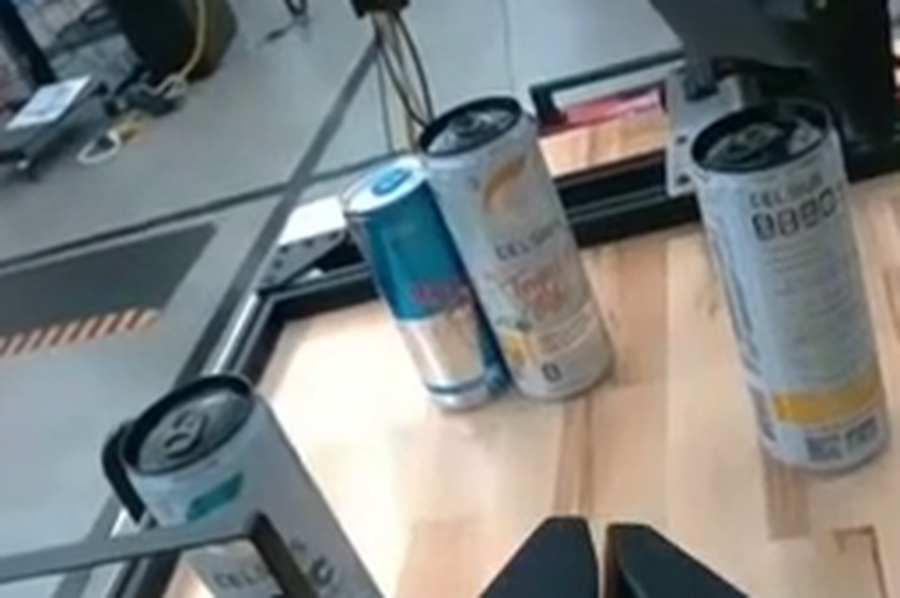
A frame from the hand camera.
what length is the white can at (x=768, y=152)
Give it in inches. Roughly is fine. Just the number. 6
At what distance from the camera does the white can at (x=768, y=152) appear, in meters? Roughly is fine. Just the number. 0.42
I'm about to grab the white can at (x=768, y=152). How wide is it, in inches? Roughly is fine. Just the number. 2
